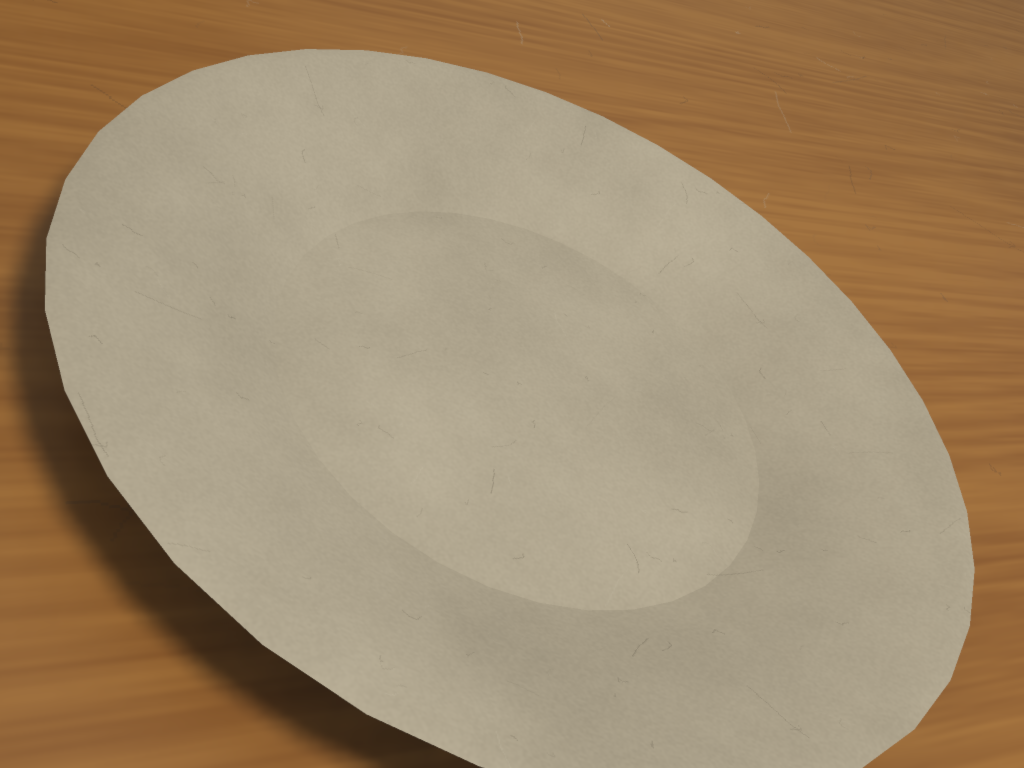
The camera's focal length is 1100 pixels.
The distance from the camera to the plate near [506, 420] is 20.9 cm.
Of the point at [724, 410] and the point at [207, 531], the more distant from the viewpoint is the point at [724, 410].
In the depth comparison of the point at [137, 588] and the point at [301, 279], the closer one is the point at [137, 588].
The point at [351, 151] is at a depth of 23.9 cm.
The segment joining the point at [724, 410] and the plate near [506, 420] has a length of 5.6 cm.
